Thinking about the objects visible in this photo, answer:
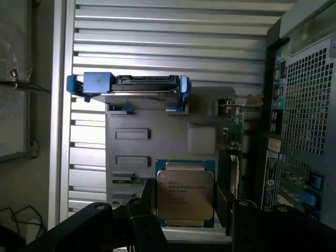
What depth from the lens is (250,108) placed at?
1.141ft

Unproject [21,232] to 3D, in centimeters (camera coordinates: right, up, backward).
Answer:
(-89.6, -64.0, -125.2)

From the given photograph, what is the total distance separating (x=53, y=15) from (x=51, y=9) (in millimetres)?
38

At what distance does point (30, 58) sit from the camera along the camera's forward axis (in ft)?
3.646

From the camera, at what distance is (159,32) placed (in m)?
0.350

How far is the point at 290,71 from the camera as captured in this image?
27.5 centimetres

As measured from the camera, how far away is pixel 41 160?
1.217 metres

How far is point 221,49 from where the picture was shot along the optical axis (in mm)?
346

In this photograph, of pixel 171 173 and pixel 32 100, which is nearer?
pixel 171 173

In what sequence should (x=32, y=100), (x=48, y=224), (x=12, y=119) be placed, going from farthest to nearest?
(x=32, y=100) > (x=12, y=119) > (x=48, y=224)

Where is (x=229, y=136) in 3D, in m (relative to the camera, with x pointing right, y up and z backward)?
(0.089, -0.012, -0.297)

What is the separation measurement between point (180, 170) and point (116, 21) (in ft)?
1.039

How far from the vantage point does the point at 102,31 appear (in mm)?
357

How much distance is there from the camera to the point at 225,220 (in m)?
0.110

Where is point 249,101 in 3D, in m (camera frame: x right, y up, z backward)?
(0.090, 0.030, -0.224)

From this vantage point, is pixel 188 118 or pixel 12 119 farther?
pixel 12 119

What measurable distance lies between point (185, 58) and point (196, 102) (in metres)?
0.078

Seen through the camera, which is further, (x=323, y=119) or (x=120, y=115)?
(x=120, y=115)

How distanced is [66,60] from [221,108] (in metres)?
0.277

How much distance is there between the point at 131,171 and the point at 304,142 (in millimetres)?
257

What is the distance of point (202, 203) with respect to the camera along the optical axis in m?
0.137

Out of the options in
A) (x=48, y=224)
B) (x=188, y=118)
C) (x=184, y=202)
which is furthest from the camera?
(x=48, y=224)

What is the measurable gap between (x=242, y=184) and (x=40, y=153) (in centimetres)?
123.4
